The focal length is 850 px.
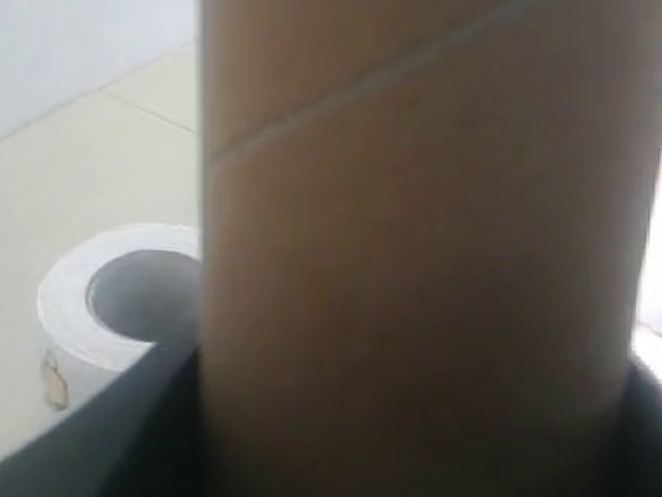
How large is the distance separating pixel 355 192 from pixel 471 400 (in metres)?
0.026

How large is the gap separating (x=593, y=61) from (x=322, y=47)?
0.083 ft

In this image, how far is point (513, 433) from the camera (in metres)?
0.092

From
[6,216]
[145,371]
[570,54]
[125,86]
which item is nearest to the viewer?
[570,54]

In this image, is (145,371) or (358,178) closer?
(358,178)

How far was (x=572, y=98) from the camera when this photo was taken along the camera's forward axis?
7.8cm

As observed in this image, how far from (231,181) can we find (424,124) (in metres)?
0.022

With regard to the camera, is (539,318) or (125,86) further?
(125,86)

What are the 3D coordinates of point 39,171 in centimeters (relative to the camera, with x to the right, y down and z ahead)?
(-25.3, -6.9, 76.7)

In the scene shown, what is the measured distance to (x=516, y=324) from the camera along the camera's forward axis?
0.285ft

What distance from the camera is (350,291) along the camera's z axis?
86 millimetres

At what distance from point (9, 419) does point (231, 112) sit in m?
0.528

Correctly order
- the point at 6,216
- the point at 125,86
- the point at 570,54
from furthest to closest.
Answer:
1. the point at 125,86
2. the point at 6,216
3. the point at 570,54

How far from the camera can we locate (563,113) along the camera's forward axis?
0.079 metres

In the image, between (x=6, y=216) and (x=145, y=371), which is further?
(x=6, y=216)

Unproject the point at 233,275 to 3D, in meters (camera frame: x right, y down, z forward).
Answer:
(-0.010, 0.003, 0.093)

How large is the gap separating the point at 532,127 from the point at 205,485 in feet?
0.202

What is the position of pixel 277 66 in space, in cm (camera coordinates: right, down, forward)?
(-0.5, -1.7, 8.0)

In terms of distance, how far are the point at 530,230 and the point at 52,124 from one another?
31.66 inches

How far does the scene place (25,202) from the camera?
0.733m

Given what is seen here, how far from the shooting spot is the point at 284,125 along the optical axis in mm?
82

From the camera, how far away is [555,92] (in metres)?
0.078

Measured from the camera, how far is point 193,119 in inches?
34.75
